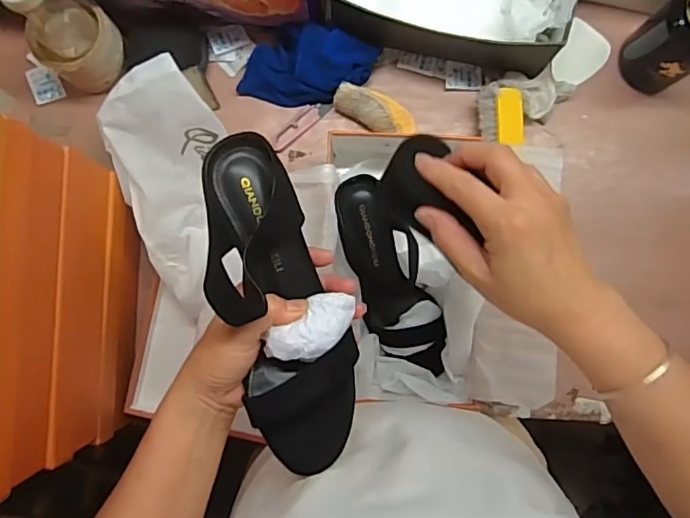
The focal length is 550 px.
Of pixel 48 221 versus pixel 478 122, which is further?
pixel 478 122

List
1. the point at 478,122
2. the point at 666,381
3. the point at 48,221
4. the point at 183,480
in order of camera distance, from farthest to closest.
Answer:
1. the point at 478,122
2. the point at 48,221
3. the point at 183,480
4. the point at 666,381

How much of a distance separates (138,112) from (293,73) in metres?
0.189

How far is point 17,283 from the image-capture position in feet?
1.382

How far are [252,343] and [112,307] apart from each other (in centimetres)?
27.8

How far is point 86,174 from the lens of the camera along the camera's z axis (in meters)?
0.538

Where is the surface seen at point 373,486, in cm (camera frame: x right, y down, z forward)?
(1.9, 14.7, 35.7)

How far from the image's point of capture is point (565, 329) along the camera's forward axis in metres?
0.348

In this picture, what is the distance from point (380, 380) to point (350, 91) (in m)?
0.332

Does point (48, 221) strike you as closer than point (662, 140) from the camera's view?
Yes

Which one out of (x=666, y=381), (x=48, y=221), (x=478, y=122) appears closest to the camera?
(x=666, y=381)

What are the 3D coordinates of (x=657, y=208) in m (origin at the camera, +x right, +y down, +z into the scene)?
(0.381, -0.061, 0.672)

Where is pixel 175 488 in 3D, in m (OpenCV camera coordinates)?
(-0.119, 0.161, 0.389)

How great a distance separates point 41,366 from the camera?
46.7 centimetres

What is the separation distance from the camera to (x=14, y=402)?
428 mm

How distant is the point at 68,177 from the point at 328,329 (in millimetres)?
294

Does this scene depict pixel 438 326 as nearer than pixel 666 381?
No

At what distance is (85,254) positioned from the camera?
53.9cm

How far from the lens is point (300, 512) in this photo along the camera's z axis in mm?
337

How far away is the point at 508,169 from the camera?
348mm

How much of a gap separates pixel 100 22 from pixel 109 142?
5.75 inches

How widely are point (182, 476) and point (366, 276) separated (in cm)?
29.7

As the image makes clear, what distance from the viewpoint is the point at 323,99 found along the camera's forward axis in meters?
0.656
